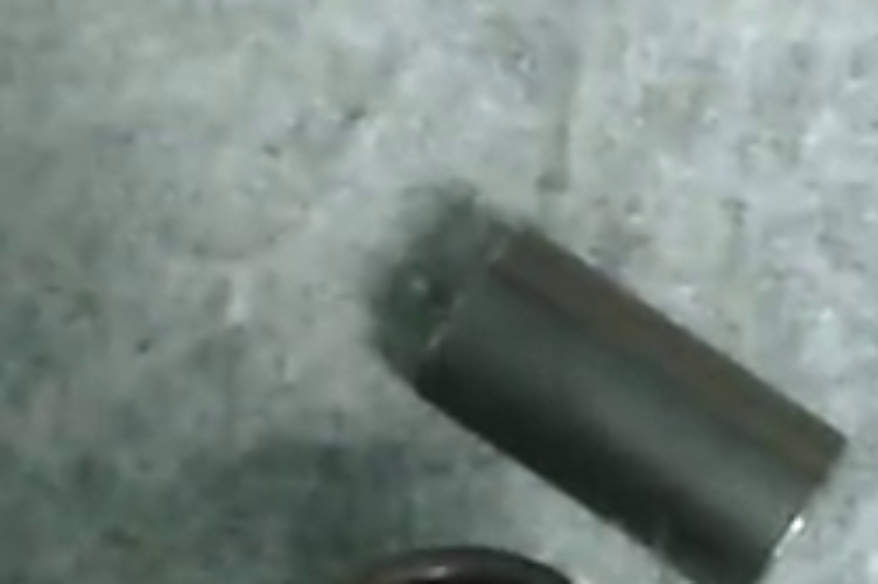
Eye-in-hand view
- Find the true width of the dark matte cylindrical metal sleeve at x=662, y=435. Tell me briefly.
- I'd estimate 0.016 m.
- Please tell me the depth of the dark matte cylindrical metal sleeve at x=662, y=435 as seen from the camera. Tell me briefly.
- Roughly 0.126 m.
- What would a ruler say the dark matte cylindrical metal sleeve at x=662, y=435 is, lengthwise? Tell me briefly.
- It's 0.033 m long.
